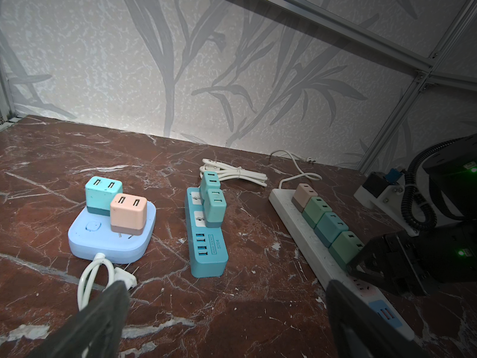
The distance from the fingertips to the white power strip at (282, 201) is 0.374 m.
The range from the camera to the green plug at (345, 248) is 0.325 m.
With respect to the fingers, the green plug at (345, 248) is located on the right.
